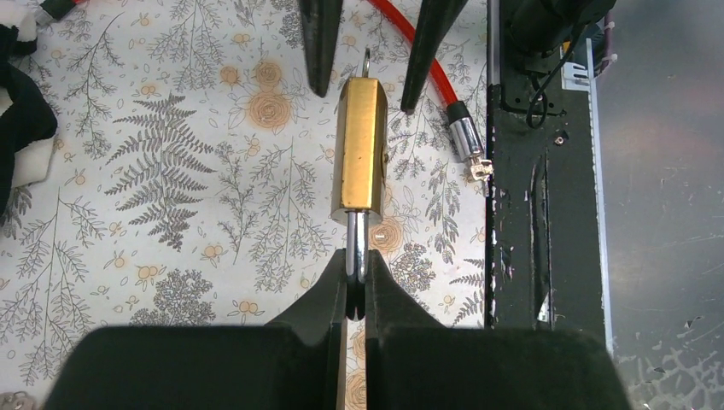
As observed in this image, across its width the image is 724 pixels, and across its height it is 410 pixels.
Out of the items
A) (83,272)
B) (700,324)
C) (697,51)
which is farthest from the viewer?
(697,51)

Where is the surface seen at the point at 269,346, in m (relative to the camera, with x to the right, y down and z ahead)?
(-0.009, 0.013, 0.033)

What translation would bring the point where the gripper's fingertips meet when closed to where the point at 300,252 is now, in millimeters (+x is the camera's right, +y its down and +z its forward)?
(-58, 23, 203)

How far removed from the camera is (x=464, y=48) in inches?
16.61

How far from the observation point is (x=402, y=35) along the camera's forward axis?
0.41 m

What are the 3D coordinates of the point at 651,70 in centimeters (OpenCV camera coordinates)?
(35.3, -17.0, 44.5)

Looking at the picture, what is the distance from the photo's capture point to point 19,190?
13.09 inches

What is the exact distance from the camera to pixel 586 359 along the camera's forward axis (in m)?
0.03

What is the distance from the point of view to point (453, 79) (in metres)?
0.41

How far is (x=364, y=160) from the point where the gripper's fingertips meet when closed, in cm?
5.5

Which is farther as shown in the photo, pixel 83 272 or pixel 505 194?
pixel 505 194

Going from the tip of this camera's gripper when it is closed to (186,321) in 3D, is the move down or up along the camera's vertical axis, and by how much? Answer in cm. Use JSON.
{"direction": "down", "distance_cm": 8.2}

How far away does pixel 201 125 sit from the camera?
14.41 inches

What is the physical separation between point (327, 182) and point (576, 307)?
0.930ft

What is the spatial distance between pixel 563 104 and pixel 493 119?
0.291 feet

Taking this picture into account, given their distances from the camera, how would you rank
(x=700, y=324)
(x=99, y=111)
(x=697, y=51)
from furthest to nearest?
1. (x=697, y=51)
2. (x=700, y=324)
3. (x=99, y=111)

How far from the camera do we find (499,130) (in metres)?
0.40

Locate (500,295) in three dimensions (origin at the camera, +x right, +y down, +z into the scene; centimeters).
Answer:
(13.7, 8.7, 36.8)

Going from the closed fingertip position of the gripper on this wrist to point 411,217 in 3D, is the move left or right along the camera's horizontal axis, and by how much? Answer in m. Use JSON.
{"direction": "right", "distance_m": 0.051}

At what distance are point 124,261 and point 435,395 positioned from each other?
37.6 cm

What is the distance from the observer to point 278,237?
0.35 m

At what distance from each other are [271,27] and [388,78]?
0.14 metres

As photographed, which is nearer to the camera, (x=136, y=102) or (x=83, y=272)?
(x=83, y=272)

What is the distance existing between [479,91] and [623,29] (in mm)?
219

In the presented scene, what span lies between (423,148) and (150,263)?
11.34 inches

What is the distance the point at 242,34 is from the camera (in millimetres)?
391
